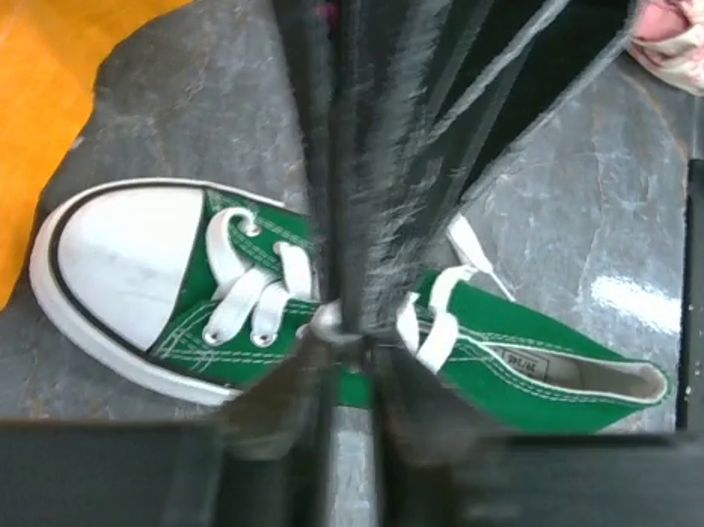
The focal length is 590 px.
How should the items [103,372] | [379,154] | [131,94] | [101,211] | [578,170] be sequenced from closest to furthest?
[379,154], [101,211], [103,372], [131,94], [578,170]

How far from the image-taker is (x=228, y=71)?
31.2 centimetres

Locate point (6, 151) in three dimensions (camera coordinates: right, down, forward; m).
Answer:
(-0.132, -0.043, 0.225)

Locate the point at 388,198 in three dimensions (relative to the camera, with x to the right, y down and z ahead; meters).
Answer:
(0.006, -0.010, 0.091)

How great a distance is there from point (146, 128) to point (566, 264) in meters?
0.242

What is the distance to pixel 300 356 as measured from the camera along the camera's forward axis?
0.108 meters

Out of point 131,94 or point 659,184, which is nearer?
point 131,94

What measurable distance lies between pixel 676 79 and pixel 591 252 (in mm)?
157

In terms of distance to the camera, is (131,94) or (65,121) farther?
(131,94)

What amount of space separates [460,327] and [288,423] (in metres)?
0.176

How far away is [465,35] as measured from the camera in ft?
0.295

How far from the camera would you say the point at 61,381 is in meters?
0.241

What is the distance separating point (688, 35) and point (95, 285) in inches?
14.87

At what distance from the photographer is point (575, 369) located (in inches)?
10.03

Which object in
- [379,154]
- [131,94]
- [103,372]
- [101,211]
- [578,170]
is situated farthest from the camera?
[578,170]

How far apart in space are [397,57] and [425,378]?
50 mm

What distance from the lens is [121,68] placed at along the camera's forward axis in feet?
0.961

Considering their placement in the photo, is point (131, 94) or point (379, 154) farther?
point (131, 94)

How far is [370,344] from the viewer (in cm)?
11.6

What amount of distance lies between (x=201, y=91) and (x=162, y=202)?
9.4 cm

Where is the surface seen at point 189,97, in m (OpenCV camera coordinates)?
(-0.083, -0.085, 0.300)

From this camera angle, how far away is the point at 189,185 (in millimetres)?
248

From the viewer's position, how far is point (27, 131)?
0.229m
